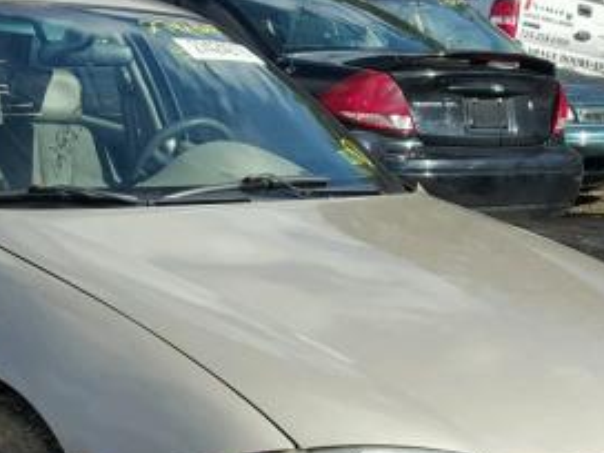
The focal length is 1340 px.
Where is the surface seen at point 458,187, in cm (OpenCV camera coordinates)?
(77, -19, 675)

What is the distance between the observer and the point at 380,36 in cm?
790

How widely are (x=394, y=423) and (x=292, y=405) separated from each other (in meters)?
0.18

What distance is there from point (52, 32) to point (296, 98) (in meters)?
0.79

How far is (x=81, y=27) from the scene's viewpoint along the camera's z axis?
3791mm

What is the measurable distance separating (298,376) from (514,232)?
56.6 inches

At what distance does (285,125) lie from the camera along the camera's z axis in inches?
154

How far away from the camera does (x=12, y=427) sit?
8.44 ft

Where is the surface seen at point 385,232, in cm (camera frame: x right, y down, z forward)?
(21, 2, 337)

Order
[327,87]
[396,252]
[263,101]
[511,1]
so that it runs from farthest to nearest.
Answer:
[511,1] → [327,87] → [263,101] → [396,252]

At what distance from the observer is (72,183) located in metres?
3.26

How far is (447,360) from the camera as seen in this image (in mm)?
2600

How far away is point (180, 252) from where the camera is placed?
9.61ft

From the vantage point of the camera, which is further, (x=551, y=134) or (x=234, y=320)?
(x=551, y=134)

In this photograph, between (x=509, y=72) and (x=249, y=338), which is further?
(x=509, y=72)

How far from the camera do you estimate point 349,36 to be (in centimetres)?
780

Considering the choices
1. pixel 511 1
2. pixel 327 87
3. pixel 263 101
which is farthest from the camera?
pixel 511 1

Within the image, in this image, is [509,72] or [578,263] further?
[509,72]

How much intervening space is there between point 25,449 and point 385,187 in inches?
64.0

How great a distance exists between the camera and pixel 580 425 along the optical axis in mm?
2481

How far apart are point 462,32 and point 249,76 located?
5225 mm

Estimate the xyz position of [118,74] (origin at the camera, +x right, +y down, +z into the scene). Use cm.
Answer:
(-51, -42, 371)

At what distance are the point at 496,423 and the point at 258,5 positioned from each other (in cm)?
573
